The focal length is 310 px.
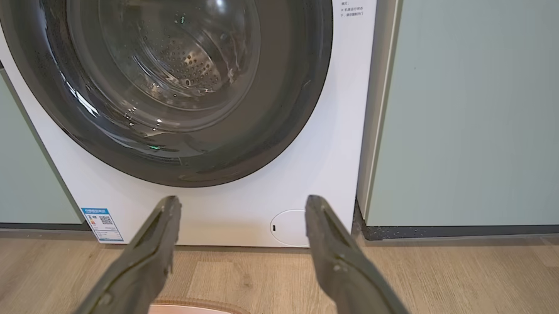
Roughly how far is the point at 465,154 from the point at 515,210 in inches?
7.74

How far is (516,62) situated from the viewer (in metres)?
0.504

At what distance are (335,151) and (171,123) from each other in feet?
0.977

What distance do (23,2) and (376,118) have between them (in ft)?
1.903

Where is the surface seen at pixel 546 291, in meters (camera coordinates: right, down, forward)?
(0.520, 0.264, 0.652)

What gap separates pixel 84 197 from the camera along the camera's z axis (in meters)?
0.644

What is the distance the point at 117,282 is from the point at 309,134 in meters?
0.488

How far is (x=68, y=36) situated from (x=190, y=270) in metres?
0.536

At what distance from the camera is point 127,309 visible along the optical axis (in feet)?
0.222

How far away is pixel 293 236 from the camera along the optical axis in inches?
27.32

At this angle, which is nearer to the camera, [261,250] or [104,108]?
[104,108]

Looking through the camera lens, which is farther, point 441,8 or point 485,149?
point 485,149

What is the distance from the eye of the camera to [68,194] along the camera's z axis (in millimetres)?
658

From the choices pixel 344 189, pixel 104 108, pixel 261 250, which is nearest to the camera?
pixel 104 108

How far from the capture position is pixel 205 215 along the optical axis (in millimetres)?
660

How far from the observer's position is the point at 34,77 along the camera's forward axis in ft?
1.495

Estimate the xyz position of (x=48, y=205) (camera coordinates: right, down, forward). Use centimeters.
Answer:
(-55.9, 11.8, 68.1)

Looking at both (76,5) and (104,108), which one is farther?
(104,108)

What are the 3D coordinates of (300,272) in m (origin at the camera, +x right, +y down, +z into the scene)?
(0.043, 0.254, 0.690)

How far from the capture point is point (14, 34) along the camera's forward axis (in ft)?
1.360

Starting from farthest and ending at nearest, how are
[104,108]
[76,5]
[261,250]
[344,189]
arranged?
1. [261,250]
2. [344,189]
3. [104,108]
4. [76,5]

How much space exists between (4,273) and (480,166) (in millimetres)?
1109

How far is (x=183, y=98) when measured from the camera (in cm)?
52.8
